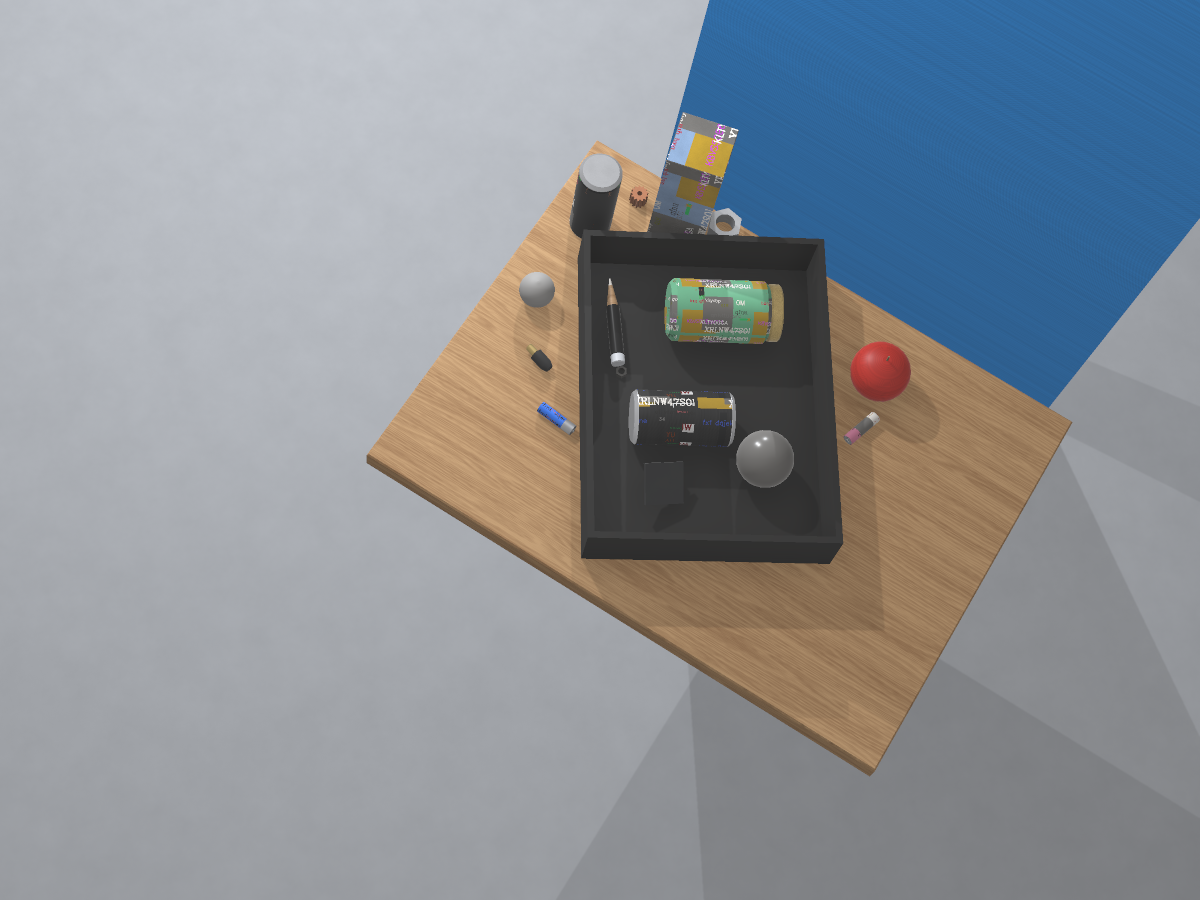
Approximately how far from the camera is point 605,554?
7.797 feet

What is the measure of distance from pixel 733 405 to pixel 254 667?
0.94 metres

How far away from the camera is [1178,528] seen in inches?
126.26

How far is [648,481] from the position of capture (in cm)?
239.2

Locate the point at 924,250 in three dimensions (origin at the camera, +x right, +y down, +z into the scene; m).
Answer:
(0.489, -0.300, 3.036)

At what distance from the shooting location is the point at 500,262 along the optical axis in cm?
325.4

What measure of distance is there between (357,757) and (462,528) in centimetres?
38.6

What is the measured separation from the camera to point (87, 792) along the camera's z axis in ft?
9.40

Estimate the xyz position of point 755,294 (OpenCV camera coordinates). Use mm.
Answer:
(190, -190, 2456)

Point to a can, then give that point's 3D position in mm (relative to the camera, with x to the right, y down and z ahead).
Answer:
(595, 194), at (-5, -309, 2436)

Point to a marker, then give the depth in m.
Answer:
(614,328), 2.480 m

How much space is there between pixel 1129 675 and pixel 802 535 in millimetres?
919

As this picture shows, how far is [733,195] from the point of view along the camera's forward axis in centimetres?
320.6

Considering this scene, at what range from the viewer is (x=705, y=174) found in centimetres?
236.9

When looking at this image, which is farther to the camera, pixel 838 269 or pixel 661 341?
pixel 838 269

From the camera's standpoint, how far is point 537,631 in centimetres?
302.8

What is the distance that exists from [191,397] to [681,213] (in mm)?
995

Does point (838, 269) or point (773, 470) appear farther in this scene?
point (838, 269)
